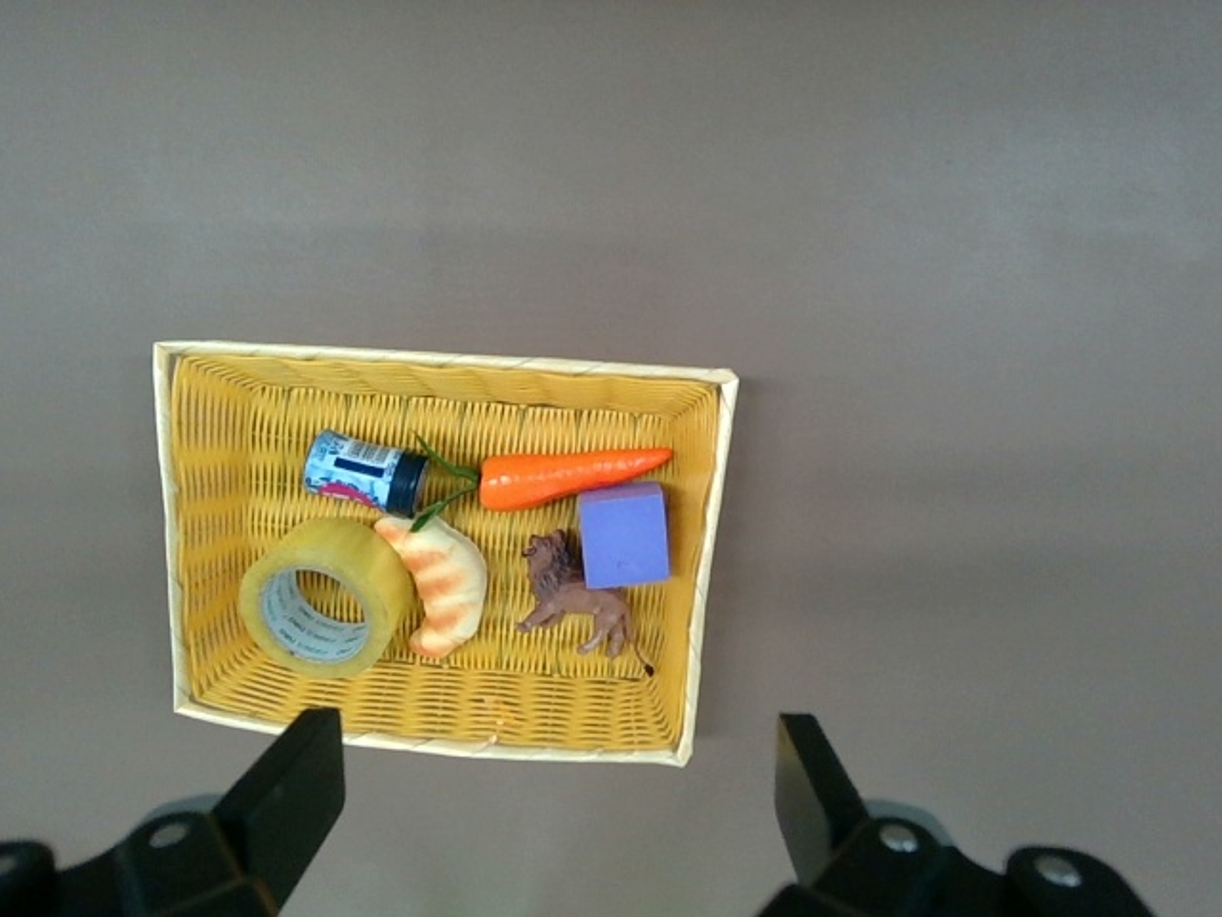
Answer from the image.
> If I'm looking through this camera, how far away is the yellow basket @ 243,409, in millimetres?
about 549mm
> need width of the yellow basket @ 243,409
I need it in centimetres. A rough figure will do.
about 38cm
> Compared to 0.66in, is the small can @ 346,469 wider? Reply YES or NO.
YES
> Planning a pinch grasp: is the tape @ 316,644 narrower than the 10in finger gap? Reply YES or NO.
YES
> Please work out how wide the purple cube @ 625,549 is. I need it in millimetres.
about 57mm
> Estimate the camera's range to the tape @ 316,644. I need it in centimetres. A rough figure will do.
about 55cm
